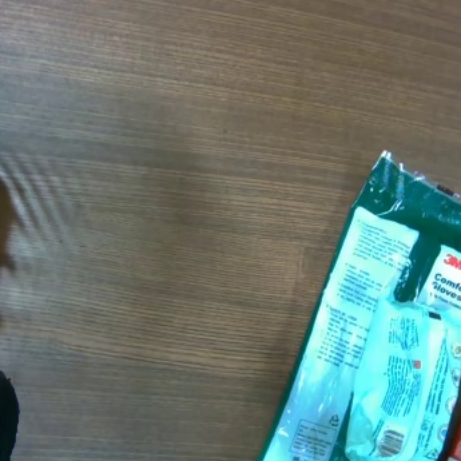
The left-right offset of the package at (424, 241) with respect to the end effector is 12.2 centimetres right.
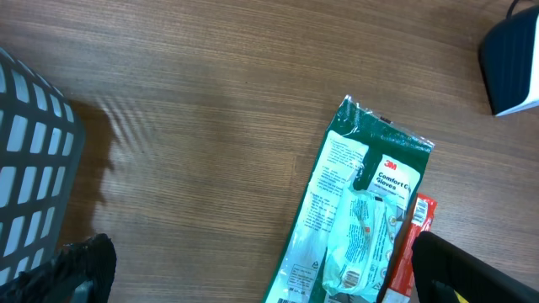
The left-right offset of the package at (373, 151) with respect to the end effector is 12.4 centimetres right.
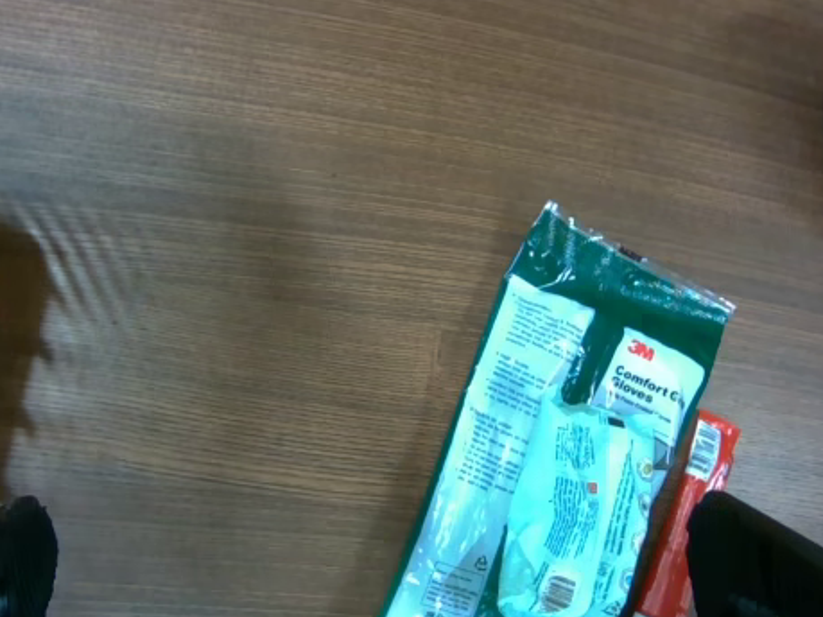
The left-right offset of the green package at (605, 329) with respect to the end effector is 12.3 centimetres right.
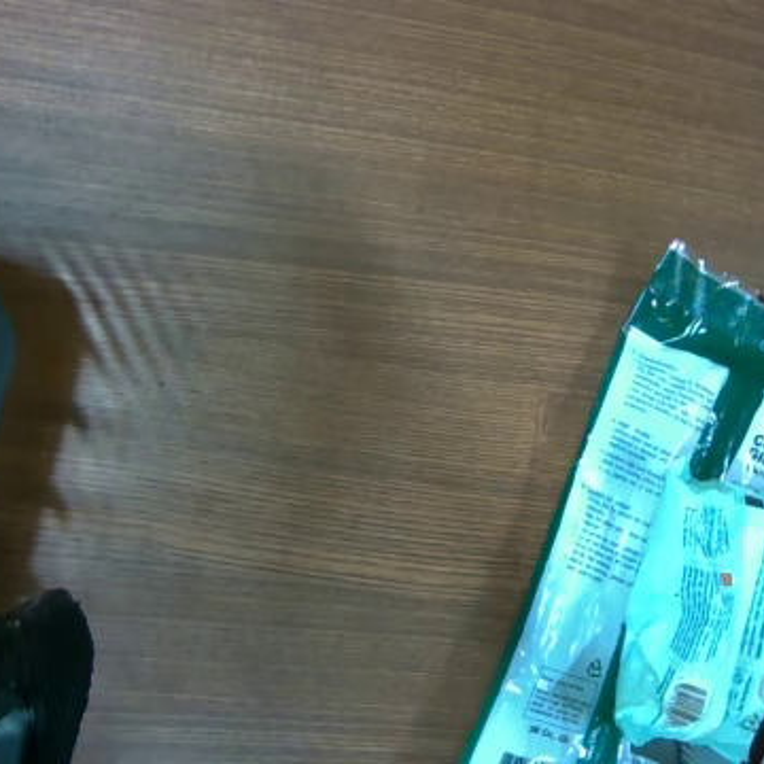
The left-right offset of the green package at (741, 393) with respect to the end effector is 12.3 centimetres right.
